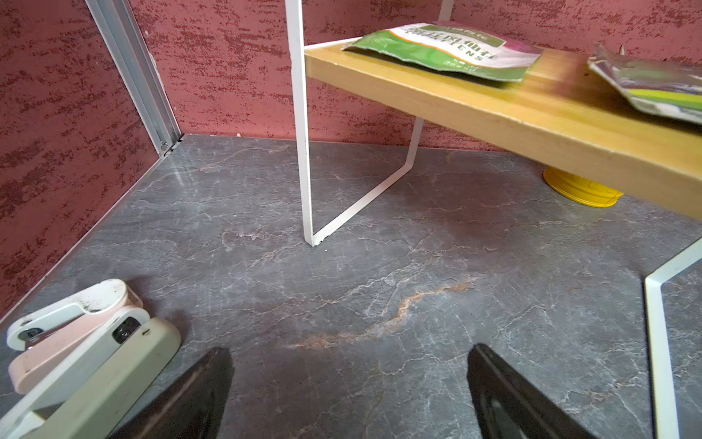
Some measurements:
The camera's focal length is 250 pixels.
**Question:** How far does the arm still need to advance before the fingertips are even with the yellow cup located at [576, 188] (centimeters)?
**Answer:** The yellow cup located at [576, 188] is 25.1 centimeters ahead.

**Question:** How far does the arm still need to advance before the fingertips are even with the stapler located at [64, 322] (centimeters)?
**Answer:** The stapler located at [64, 322] is 5.8 centimeters ahead.

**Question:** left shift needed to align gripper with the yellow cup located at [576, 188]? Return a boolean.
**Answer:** false

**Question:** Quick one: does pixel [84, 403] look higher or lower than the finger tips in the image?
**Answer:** In the image, pixel [84, 403] appears lower than the finger tips.

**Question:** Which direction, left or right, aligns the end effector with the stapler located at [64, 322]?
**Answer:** My answer: left.

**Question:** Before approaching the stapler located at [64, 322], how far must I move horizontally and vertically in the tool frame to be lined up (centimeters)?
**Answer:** Aligning the claw with the stapler located at [64, 322] in the gripper's frame takes 19.4 centimeters to the left and 4.8 centimeters down.

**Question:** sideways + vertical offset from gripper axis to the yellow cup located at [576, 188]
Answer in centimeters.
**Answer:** The sideways and vertical offset from the gripper's axis to the yellow cup located at [576, 188] is 30.8 centimeters to the right and 2.9 centimeters down.

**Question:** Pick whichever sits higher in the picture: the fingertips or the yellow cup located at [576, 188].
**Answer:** The yellow cup located at [576, 188] is higher in the picture.

